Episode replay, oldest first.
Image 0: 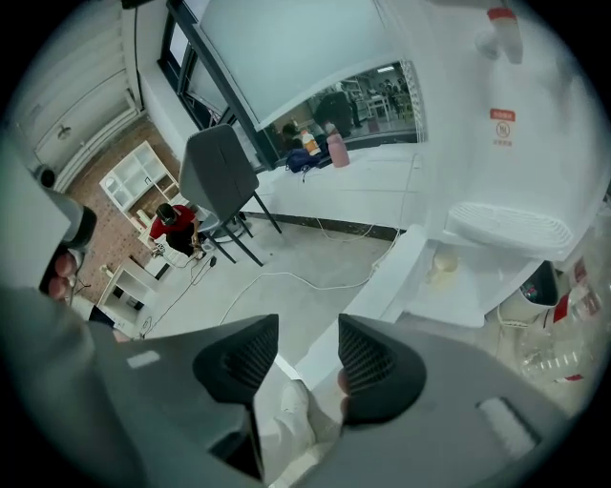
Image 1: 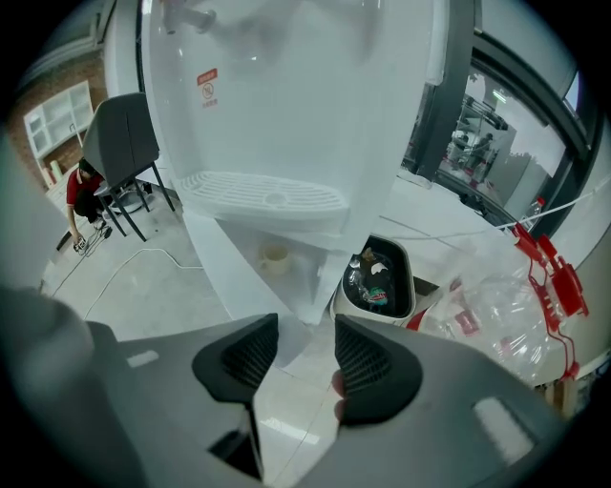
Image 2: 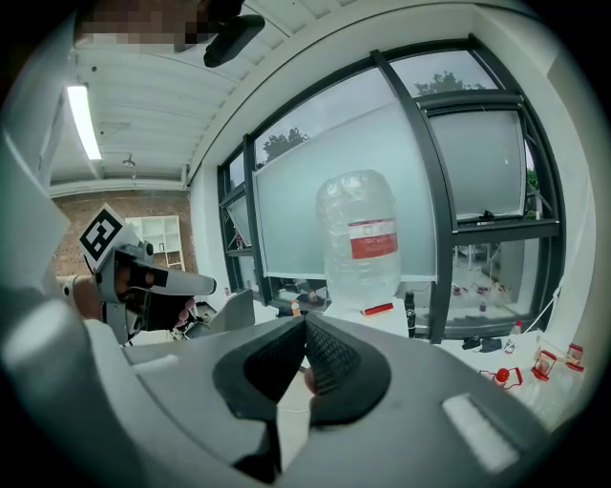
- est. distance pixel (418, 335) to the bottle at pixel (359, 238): 95 centimetres.
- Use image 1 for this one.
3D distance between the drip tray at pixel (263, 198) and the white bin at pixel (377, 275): 42 centimetres.
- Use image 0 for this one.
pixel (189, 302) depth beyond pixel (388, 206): 48 centimetres.
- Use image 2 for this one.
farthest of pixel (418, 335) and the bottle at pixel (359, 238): Pixel (418, 335).
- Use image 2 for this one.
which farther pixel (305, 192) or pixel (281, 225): Pixel (281, 225).
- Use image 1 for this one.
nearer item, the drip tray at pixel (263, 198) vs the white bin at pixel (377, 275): The drip tray.
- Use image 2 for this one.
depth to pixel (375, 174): 37 centimetres.
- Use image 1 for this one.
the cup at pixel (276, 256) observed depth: 42 centimetres.
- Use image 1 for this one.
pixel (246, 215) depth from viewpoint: 12 centimetres.
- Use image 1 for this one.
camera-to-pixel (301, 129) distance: 11 centimetres.
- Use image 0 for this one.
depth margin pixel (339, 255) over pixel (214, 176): 19 centimetres.
